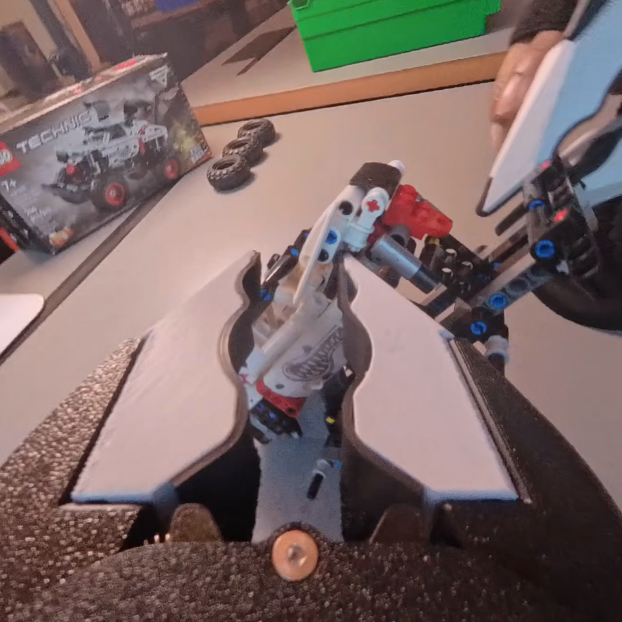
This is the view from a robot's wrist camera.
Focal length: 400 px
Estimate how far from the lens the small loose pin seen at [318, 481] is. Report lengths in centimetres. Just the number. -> 21.3
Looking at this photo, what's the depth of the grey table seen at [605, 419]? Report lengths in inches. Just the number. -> 8.3
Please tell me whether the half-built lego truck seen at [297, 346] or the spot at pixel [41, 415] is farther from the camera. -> spot at pixel [41, 415]
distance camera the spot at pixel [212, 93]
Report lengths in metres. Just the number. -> 0.732
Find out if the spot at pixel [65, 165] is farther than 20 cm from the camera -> yep
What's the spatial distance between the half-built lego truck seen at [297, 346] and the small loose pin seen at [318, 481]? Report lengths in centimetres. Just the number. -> 9.6
